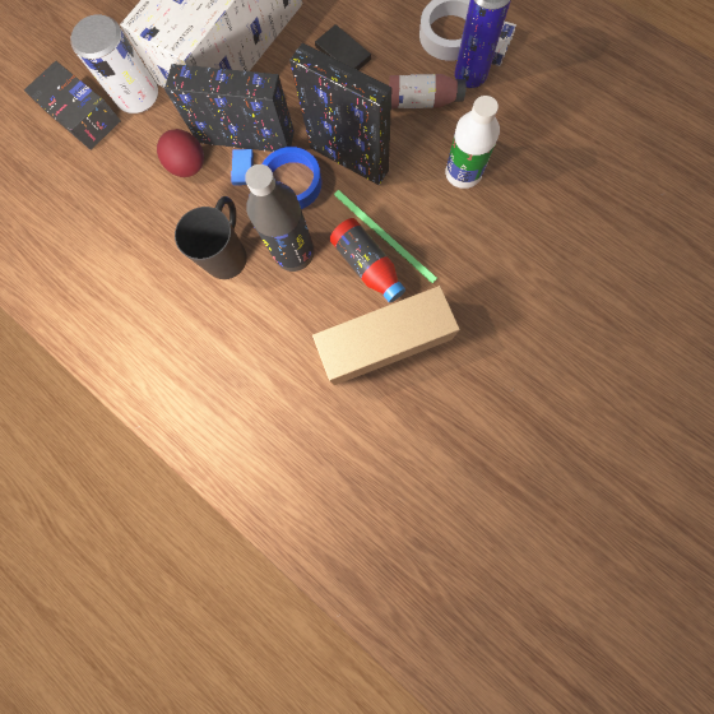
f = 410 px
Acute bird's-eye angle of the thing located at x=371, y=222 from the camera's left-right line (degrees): 45
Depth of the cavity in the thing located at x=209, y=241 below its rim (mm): 79
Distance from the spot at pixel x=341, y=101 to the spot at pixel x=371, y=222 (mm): 166
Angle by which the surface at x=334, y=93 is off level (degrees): 90
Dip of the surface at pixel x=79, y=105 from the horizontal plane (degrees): 0
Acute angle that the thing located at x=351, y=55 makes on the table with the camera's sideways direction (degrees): 46
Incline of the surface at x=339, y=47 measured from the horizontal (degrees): 0
